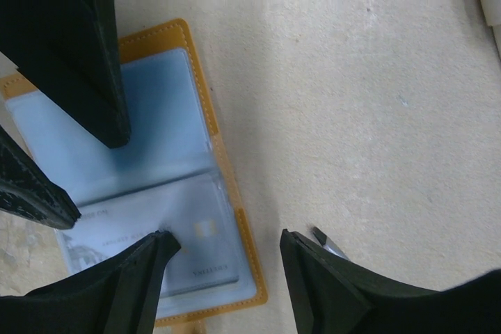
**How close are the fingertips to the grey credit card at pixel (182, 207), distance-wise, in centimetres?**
The gap is 2.2 centimetres.

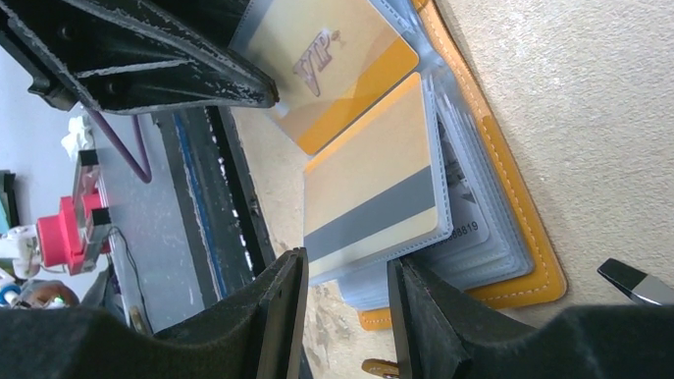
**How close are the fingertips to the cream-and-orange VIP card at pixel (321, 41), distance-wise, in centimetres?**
The gap is 7.4 centimetres.

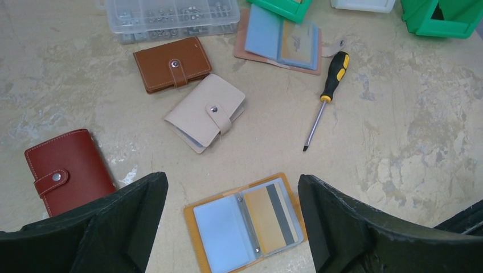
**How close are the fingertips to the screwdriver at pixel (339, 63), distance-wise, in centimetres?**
The gap is 35.9 centimetres.

